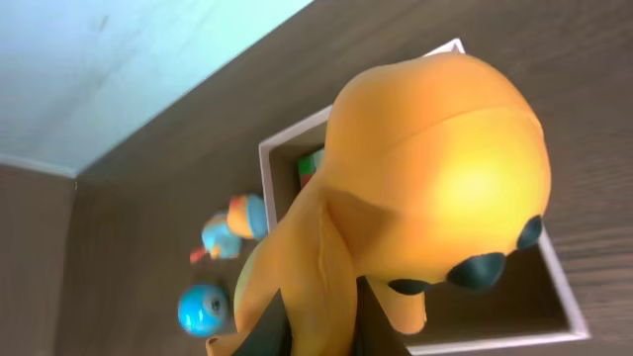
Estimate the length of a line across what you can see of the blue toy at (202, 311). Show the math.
Actual size ~ 5.8 cm
Opposite edges: (178, 311), (227, 311)
Apparent size = 227 - 178 = 49 px
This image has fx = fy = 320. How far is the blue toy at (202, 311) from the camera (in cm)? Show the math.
Distance from the camera = focal length * actual size / apparent size = 320 * 5.8 / 49 = 37.9 cm
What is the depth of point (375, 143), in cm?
8.5
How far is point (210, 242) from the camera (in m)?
0.391
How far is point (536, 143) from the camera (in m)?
0.083
